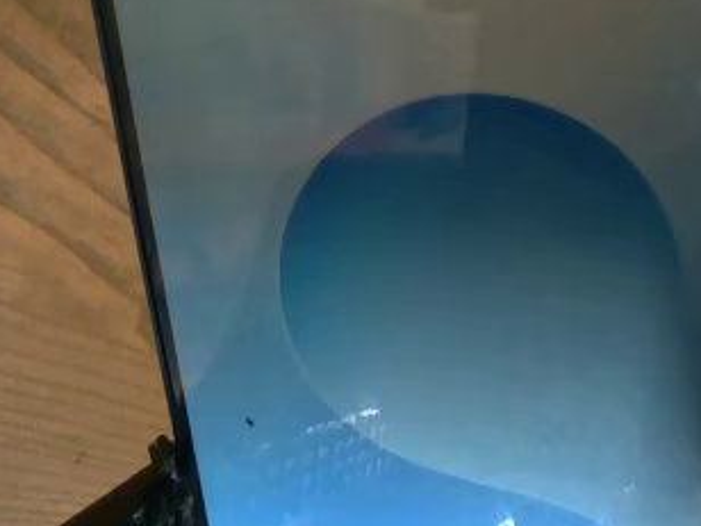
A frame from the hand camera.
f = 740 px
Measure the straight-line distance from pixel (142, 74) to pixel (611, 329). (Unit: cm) 5.3 cm
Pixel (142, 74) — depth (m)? 0.078 m
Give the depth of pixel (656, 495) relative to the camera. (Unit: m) 0.077 m
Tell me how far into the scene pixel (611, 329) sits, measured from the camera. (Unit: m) 0.073 m
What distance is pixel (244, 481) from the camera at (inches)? 3.5 in
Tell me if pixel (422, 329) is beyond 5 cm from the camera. Yes
